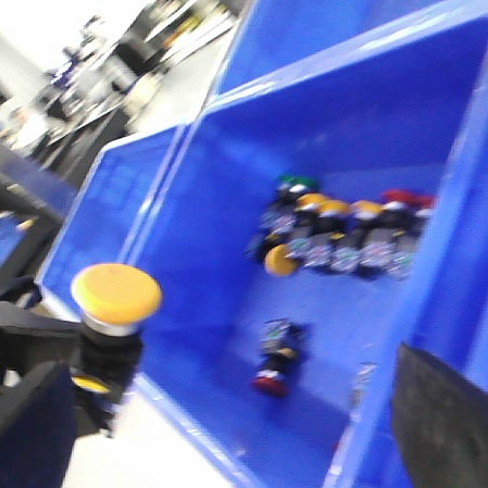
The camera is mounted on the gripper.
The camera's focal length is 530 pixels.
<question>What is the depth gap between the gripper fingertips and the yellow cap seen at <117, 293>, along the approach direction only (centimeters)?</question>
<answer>12.5cm.</answer>
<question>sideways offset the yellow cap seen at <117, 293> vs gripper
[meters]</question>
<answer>Left 0.050m.</answer>
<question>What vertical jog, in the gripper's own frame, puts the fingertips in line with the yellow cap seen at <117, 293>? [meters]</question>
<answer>Down 0.035m.</answer>
